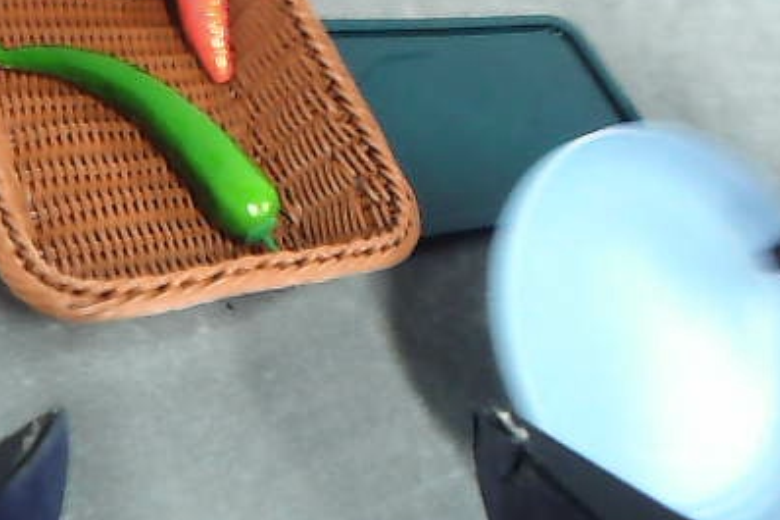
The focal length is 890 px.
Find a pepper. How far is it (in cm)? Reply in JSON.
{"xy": [147, 114], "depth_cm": 41.6}
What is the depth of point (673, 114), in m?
0.643
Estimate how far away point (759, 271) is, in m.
0.445
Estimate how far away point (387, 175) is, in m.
0.413
